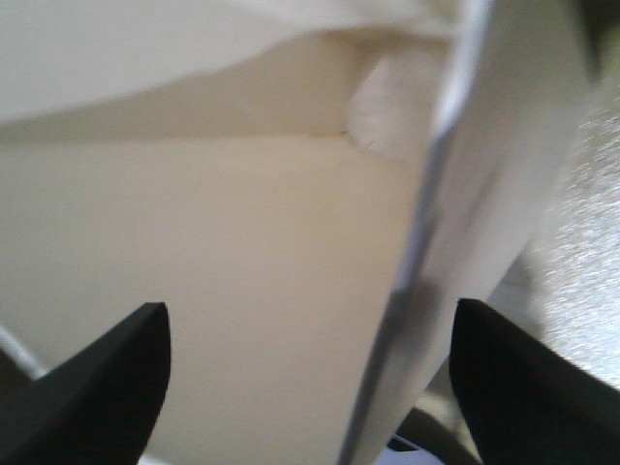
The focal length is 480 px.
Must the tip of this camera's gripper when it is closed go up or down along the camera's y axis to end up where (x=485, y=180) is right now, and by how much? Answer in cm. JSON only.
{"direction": "up", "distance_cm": 4.6}

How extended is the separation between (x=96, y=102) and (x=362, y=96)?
0.311 meters

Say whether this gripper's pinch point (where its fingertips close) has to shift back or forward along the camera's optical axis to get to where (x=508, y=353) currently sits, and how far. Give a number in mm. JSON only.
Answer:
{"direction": "back", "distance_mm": 28}

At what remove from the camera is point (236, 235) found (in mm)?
326

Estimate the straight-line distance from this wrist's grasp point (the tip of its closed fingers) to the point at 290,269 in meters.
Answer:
0.209

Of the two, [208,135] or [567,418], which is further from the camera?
[208,135]

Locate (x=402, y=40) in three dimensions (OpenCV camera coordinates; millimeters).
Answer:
(92, -183, 503)

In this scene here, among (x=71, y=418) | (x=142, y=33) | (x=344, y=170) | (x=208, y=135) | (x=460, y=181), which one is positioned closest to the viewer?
(x=71, y=418)

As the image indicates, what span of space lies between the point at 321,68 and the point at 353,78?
6.3cm

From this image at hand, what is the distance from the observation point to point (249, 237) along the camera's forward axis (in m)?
0.333

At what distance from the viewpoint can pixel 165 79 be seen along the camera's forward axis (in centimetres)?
33.9

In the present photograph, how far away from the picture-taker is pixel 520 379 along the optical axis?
0.087m

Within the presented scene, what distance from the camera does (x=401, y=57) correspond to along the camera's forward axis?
0.506 meters

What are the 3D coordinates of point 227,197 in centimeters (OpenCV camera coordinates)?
(-6.5, -1.4, 35.9)

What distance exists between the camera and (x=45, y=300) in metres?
0.214

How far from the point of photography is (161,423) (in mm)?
178

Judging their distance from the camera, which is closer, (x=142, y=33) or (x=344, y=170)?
(x=142, y=33)

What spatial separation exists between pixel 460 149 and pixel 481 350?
10.1 centimetres

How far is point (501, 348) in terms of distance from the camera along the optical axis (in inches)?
3.73

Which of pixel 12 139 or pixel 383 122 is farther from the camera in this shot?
pixel 383 122

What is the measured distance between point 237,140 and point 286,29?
108 mm

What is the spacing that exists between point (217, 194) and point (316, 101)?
0.604 feet

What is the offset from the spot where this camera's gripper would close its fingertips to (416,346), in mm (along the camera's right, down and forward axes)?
(44, 26, 86)

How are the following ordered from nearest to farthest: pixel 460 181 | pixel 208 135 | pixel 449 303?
pixel 460 181, pixel 449 303, pixel 208 135

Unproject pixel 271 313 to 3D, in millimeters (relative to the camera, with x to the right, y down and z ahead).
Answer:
(-24, 55, 270)

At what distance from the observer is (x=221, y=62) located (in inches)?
14.90

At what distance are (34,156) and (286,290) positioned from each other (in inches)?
6.42
